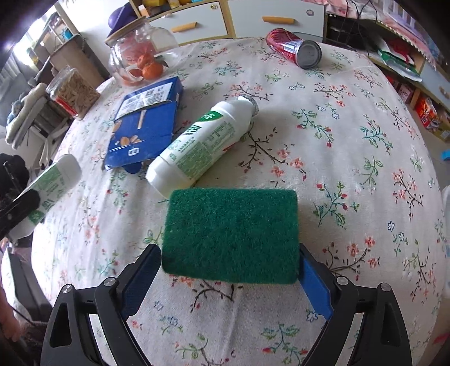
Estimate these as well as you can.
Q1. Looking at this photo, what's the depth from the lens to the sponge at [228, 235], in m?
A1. It's about 0.100 metres away.

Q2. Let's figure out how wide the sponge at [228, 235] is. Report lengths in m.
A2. Best guess: 0.057 metres.

